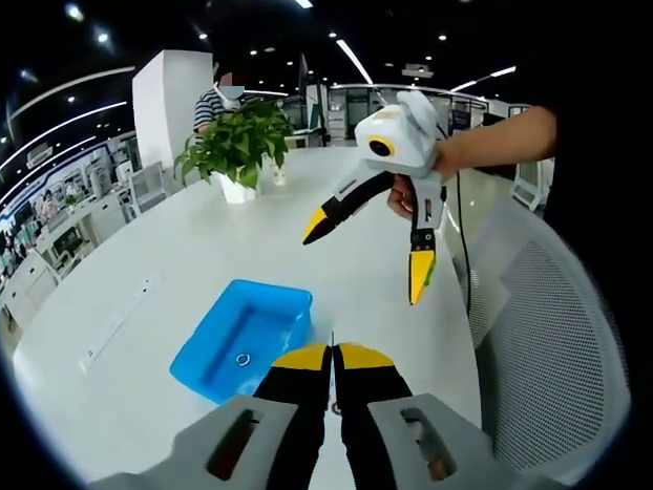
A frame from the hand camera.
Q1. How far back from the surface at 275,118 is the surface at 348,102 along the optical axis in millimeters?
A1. 4690

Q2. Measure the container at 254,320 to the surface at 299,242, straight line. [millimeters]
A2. 214

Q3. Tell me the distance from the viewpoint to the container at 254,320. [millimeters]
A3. 293

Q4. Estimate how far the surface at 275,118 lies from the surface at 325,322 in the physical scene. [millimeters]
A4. 603

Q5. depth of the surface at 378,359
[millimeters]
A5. 84

